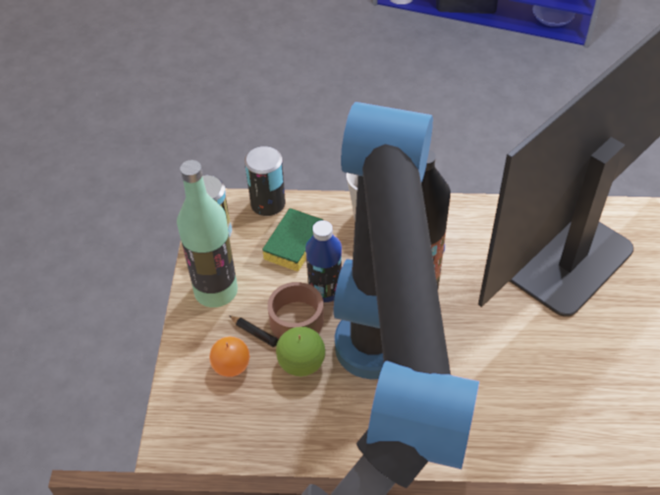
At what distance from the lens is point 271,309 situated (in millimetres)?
1419

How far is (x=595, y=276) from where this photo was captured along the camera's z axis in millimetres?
1495

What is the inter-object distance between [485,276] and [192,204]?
45.0 cm

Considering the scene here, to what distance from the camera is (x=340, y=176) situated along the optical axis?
280.1 cm

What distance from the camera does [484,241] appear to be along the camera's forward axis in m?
1.562

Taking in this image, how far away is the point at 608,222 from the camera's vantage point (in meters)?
1.584

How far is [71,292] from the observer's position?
2532 mm

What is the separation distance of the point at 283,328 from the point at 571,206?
19.71 inches

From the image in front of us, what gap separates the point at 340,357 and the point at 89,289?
135.5cm

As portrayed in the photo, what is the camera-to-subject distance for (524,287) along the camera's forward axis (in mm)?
1483

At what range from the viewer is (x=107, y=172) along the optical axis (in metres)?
2.832

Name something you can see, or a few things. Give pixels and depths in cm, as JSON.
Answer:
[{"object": "sponge", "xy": [290, 240], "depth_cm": 153.4}, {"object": "can", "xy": [265, 181], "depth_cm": 153.1}, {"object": "bottle", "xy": [205, 242], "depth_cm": 134.8}, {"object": "monitor", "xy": [583, 173], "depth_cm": 133.0}]

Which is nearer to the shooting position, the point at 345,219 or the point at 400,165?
the point at 400,165

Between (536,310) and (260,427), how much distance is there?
0.503m

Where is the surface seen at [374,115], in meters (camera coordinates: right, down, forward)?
(0.057, -0.168, 1.105)

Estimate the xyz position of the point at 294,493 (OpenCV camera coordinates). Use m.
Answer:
(-0.040, 0.272, 0.962)

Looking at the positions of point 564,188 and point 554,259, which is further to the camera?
point 554,259

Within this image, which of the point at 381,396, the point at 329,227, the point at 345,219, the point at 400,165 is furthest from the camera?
the point at 345,219
